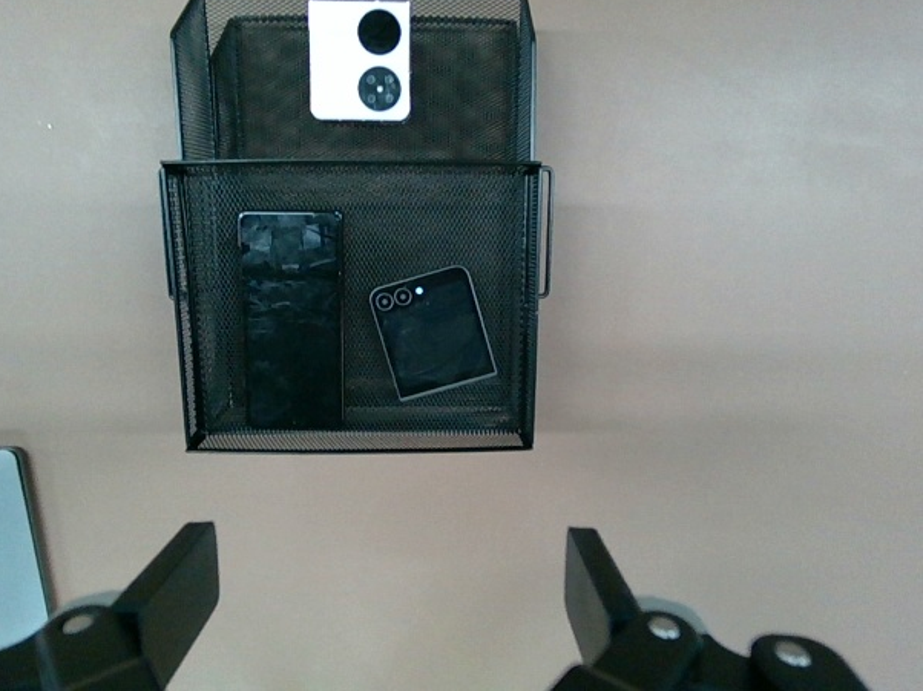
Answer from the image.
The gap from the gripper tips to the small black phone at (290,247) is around 0.283 meters.
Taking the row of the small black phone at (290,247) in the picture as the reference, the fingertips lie below it.
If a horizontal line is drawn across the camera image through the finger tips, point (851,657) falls below it.
